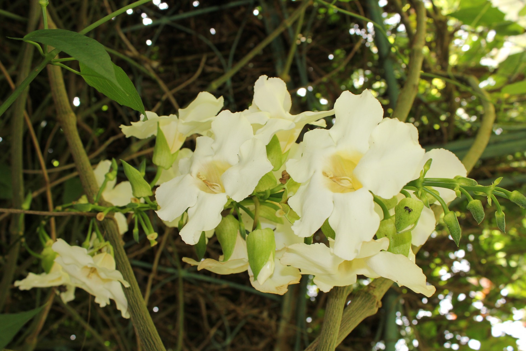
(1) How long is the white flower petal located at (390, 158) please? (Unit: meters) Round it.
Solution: approximately 0.04 m
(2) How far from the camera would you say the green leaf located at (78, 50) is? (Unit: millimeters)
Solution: approximately 228 mm
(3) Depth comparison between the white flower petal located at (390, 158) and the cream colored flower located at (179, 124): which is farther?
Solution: the cream colored flower
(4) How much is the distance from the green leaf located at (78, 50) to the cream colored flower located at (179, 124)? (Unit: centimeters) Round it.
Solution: approximately 9 cm
